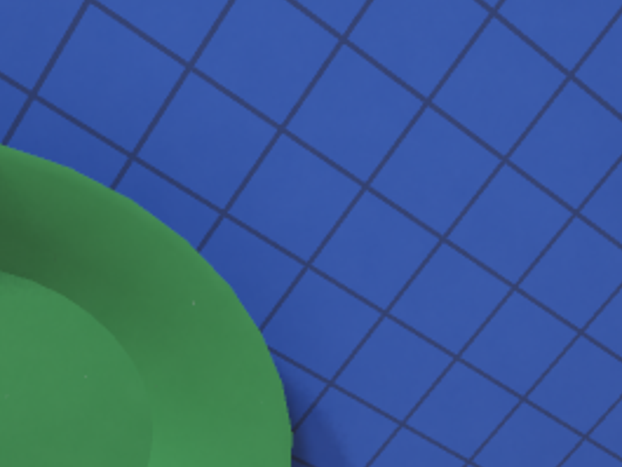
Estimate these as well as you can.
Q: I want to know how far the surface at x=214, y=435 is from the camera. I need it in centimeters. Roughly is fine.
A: 20 cm
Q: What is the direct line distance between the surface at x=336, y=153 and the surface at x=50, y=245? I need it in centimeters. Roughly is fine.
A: 7 cm
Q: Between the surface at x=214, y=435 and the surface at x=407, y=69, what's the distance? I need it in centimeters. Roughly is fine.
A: 10 cm
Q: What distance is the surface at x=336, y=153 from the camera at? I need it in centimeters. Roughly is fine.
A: 19 cm
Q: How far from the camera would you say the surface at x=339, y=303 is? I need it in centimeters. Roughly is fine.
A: 20 cm
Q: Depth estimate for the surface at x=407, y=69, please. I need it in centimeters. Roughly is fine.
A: 19 cm
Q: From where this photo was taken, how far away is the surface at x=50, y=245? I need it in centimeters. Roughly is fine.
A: 18 cm
